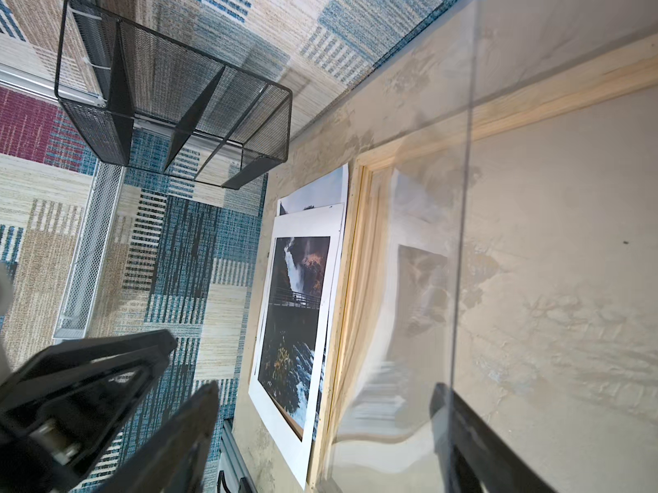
What distance separates the surface at (279, 226) from the camera? I need it in cm. Number only. 66.1
Which has more distance from the camera: the surface at (652, 93) or the surface at (346, 162)? surface at (346, 162)
From the camera, how far is the surface at (131, 444)? I need it in cm. Number only. 69.1
In terms of distance to the camera, which is greater: the surface at (391, 28) or the surface at (181, 312)? surface at (181, 312)
